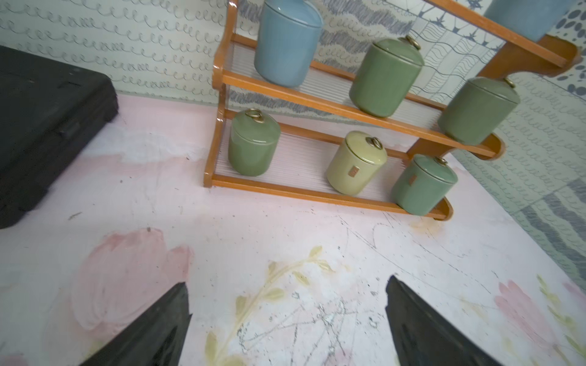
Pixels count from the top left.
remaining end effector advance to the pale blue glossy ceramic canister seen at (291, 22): 20.4 centimeters
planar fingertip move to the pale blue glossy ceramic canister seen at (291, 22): right: 0.3 centimeters, up: 12.8 centimeters
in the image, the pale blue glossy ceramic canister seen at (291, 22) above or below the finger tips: above
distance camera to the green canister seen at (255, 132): 29.5 centimeters
